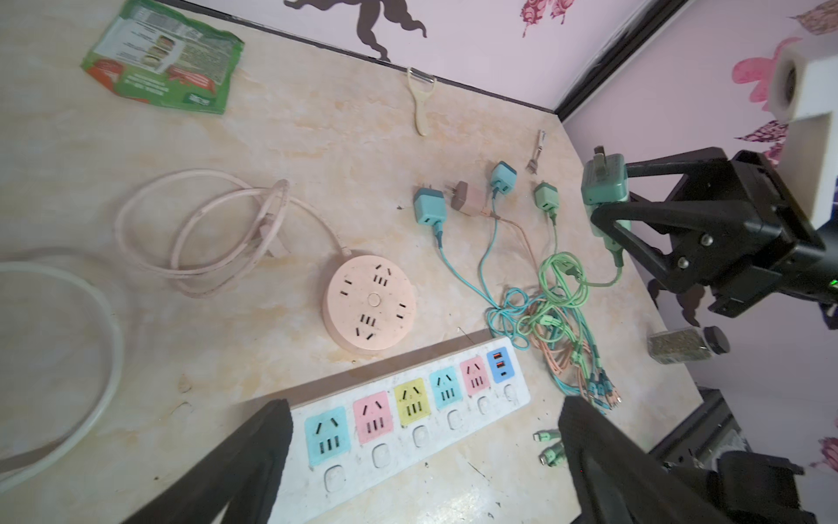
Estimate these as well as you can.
> Trimming the image upward from its lower edge, which of the round pink socket or the white power strip is the first to be trimmed off? Format: JSON
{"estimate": "the white power strip"}
> If the image is covered over from the bottom upward, is the white power strip hidden before the round pink socket? Format: JSON
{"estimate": "yes"}
